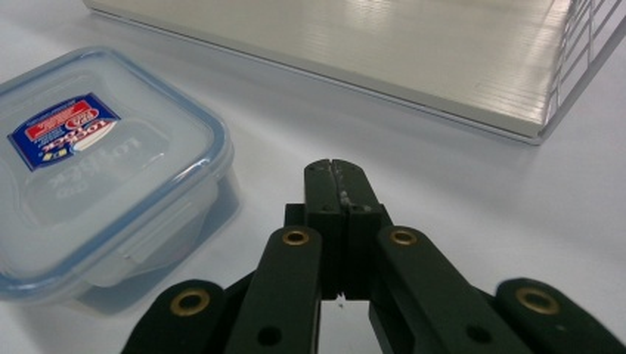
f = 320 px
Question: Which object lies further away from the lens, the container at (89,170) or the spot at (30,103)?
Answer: the spot at (30,103)

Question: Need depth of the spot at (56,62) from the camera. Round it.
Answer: about 16cm

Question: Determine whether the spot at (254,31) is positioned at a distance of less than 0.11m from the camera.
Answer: no

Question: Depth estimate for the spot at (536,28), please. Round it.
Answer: about 22cm

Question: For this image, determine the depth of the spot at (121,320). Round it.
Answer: about 14cm

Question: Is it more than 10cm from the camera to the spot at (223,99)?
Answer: yes

